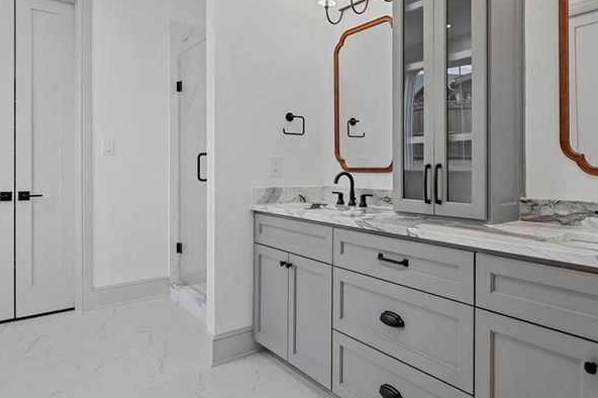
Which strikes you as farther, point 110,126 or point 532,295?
point 110,126

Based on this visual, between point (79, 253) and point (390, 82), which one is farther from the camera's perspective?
point (79, 253)

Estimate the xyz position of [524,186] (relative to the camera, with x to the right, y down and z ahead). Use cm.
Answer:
(95, -5, 179)

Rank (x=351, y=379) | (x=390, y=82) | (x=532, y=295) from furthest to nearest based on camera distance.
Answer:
(x=390, y=82) → (x=351, y=379) → (x=532, y=295)

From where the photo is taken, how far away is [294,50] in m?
2.84

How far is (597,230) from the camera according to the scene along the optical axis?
1.53m

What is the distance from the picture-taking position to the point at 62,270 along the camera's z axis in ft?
12.0

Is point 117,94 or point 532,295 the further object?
point 117,94

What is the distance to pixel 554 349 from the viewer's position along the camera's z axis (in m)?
1.21

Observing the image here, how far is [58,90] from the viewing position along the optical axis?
3.55 m

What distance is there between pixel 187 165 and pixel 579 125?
3.24 m

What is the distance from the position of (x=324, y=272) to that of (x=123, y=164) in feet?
7.56

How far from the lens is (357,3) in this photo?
8.54 ft

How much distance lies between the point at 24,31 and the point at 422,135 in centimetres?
310

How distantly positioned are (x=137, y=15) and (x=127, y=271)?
6.87 ft

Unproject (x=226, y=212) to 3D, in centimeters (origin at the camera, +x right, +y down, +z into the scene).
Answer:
(-41, 7, 265)

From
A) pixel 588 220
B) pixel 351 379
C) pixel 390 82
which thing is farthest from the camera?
pixel 390 82

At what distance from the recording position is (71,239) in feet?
12.1

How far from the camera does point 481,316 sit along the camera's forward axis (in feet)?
4.63

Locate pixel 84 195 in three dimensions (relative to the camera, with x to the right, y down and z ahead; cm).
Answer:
(-161, -4, 359)

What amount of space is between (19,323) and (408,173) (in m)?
3.01

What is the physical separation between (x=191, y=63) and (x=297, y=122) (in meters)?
1.68

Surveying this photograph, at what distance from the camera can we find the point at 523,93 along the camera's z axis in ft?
5.82
